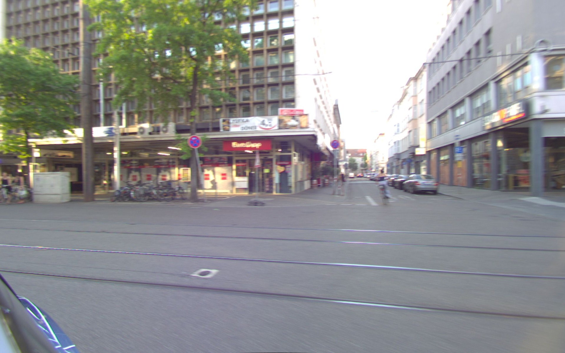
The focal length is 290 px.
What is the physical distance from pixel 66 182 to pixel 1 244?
425 inches

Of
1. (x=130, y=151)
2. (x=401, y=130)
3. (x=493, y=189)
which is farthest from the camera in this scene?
(x=401, y=130)

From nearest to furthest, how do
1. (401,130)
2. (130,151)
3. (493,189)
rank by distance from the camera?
(493,189) → (130,151) → (401,130)

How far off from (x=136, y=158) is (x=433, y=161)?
31.3 metres

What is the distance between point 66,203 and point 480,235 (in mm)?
18852

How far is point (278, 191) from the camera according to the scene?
1939 cm

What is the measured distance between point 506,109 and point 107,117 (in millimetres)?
25840

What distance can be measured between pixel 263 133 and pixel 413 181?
12.0m

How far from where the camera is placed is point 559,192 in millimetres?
17680

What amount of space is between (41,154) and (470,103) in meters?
31.9

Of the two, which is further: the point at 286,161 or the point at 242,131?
the point at 286,161

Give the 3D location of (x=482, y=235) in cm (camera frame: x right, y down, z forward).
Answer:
(479, 137, 687)

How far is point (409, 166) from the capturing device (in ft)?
155

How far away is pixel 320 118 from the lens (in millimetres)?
27488

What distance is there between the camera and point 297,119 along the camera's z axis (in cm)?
1636

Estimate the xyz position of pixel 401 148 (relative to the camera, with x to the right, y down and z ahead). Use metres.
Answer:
(23.07, -4.90, 54.90)

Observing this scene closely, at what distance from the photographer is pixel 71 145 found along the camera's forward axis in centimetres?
1923

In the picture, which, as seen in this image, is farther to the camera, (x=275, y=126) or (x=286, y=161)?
(x=286, y=161)

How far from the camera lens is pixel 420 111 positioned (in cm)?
4007

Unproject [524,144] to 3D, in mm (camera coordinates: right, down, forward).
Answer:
(18132, -2197, 21583)

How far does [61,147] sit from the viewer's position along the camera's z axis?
20121 mm

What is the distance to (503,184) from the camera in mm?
18559

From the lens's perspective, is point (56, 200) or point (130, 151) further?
point (130, 151)
